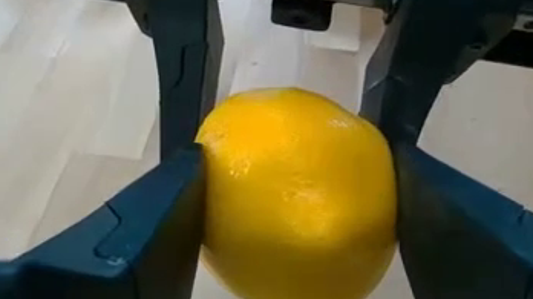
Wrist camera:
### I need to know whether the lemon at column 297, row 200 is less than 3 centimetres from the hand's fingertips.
Yes

